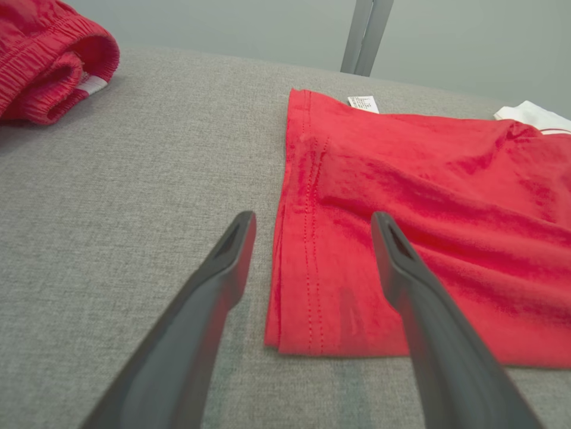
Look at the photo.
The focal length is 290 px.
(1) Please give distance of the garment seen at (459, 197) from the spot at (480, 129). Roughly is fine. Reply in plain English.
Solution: Around 12 centimeters, point to point.
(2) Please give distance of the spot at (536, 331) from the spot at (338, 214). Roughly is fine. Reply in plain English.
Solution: Around 12 centimeters, point to point.
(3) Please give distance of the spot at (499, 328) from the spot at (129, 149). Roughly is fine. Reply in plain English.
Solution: Around 24 centimeters, point to point.
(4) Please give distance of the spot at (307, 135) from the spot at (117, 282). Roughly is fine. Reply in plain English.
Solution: Around 13 centimeters, point to point.
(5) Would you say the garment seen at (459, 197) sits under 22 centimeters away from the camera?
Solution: Yes.
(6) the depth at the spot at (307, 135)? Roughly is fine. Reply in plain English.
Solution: Approximately 19 centimeters.
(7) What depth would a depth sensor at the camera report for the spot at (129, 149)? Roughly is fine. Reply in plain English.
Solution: It's about 19 centimeters away.
